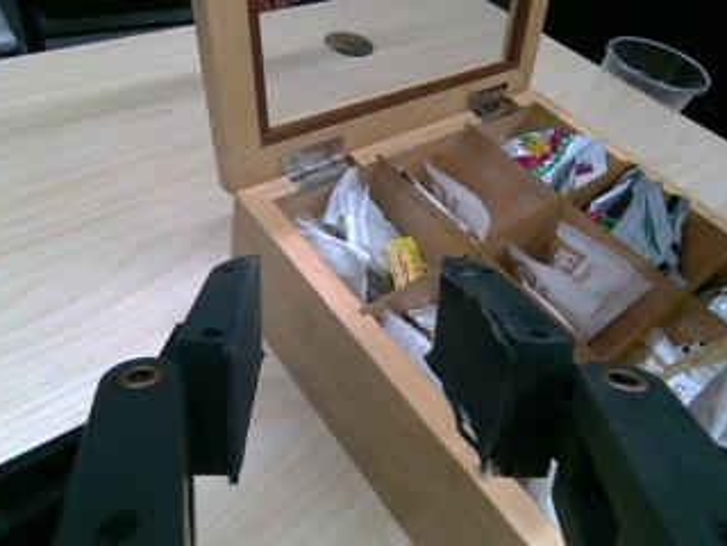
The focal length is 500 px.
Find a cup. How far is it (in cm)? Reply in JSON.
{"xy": [648, 62], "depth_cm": 35.6}
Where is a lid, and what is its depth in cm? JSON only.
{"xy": [344, 71], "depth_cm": 24.5}
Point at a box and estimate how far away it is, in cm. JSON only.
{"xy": [380, 85], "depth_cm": 25.9}
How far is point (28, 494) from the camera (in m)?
0.07
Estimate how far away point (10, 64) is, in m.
0.38
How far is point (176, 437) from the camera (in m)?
0.06
